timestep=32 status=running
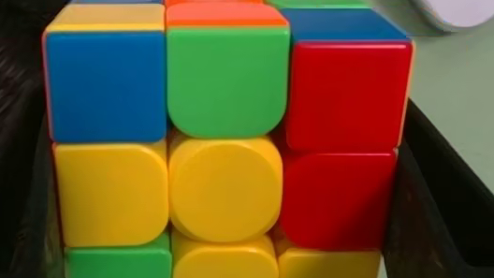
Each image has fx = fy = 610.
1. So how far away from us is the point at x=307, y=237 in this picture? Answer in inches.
4.5
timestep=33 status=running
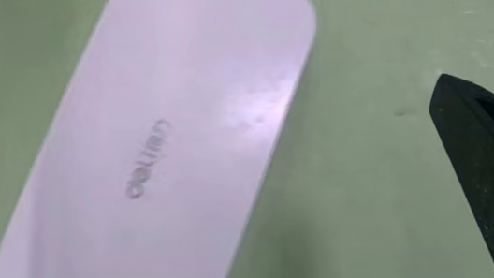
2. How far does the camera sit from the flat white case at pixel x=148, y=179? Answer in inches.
6.3
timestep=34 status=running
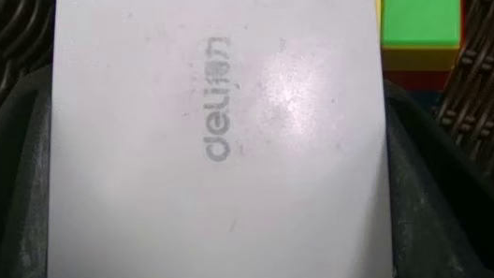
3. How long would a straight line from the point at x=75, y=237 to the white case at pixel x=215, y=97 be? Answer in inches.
1.4
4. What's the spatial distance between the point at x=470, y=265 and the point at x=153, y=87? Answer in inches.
2.3
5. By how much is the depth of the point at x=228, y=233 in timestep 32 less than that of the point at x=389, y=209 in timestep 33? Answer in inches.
3.2
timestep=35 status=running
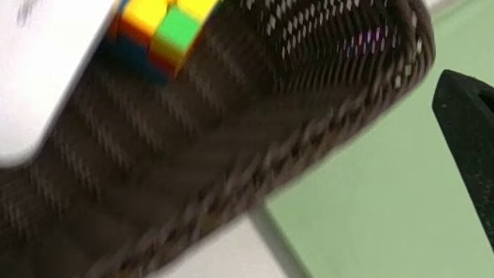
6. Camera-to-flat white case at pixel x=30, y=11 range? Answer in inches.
10.0
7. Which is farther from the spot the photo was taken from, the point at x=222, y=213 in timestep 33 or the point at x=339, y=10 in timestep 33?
point at x=339, y=10 in timestep 33
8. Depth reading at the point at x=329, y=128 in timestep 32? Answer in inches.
4.2
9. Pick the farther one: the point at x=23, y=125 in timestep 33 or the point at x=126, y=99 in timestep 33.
point at x=23, y=125 in timestep 33
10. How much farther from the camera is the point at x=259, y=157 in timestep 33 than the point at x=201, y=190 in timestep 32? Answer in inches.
2.3
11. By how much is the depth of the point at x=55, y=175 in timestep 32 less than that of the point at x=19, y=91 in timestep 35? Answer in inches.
5.6
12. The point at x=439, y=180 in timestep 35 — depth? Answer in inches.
15.7
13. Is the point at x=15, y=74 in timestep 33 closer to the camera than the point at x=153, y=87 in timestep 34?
nope
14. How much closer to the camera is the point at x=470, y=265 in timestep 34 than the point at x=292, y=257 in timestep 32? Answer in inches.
1.0
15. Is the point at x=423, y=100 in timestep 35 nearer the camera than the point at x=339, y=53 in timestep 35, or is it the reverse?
point at x=339, y=53 in timestep 35
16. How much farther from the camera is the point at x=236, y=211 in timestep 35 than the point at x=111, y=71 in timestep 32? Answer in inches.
6.0
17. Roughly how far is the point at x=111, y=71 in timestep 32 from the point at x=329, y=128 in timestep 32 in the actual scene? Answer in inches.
1.5
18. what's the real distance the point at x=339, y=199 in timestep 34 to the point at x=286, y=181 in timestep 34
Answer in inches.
0.4
